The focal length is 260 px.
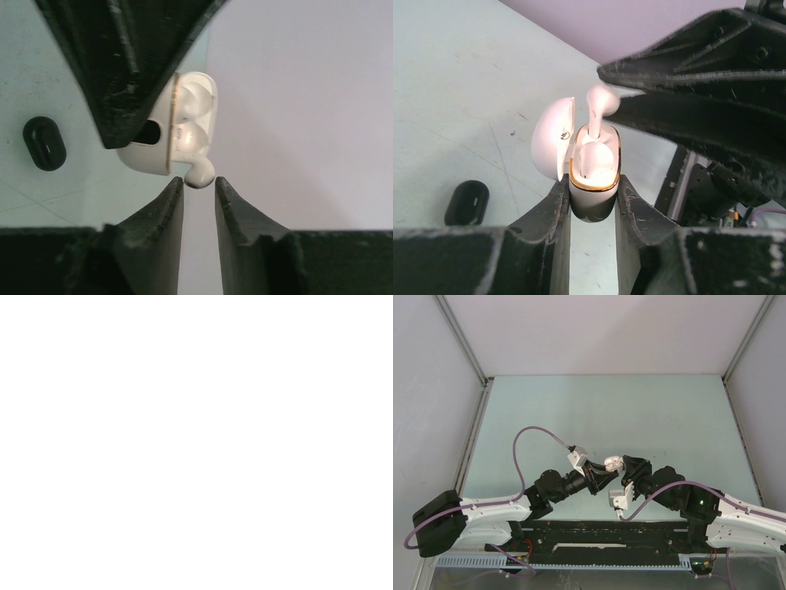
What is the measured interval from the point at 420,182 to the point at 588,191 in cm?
29.4

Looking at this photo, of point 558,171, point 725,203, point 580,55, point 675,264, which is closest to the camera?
point 675,264

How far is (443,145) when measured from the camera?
366 mm

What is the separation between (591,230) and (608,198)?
10.25 inches

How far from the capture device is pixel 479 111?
0.43 meters

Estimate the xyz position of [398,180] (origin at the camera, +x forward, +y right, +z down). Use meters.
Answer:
(0.314, -0.222, 0.037)

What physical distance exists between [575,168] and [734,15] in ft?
0.38

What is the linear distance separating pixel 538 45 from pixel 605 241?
488 millimetres

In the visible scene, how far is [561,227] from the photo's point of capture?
8.2 centimetres

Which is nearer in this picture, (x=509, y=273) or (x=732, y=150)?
(x=509, y=273)

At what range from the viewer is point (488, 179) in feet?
1.17

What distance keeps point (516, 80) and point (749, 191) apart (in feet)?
1.45

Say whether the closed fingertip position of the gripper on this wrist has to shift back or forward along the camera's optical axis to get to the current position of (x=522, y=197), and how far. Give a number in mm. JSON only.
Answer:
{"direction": "forward", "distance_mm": 204}

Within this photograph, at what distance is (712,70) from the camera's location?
125 mm

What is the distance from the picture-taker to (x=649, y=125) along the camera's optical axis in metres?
0.14

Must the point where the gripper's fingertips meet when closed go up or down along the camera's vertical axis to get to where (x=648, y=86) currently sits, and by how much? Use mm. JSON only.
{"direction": "up", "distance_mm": 47}

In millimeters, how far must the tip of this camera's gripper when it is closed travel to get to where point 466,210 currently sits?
206

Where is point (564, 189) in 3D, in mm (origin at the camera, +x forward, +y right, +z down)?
(119, -11, 19)

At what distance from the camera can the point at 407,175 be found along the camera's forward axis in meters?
0.32

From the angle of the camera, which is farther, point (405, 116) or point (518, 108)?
point (518, 108)

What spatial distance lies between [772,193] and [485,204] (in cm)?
28.6

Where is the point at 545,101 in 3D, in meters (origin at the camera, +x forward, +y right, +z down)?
(0.507, -0.083, -0.087)

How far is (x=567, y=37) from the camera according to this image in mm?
731

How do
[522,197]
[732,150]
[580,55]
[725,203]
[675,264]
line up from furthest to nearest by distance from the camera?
[580,55], [725,203], [522,197], [732,150], [675,264]

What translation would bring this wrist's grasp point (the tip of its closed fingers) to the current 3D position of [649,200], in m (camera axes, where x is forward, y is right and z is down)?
(0.280, 0.094, 0.069)

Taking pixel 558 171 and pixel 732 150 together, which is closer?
pixel 558 171

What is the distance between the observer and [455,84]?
0.45 meters
